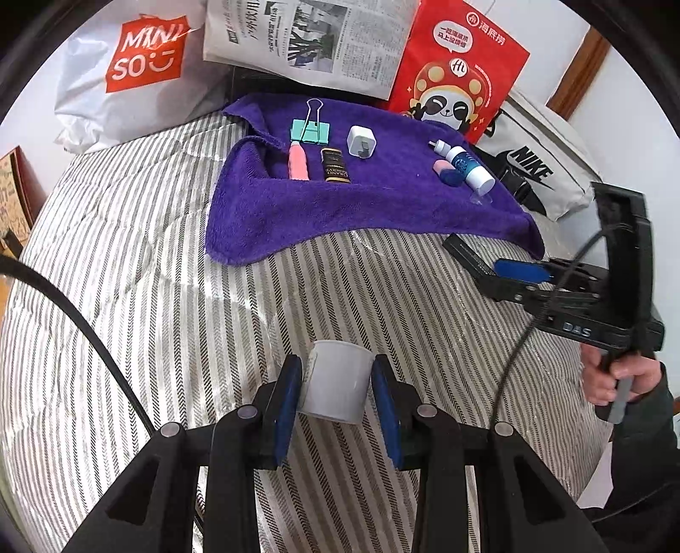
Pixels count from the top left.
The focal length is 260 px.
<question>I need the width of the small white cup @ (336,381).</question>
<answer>26 millimeters.</answer>
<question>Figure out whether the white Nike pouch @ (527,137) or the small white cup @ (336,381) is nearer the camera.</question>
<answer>The small white cup.</answer>
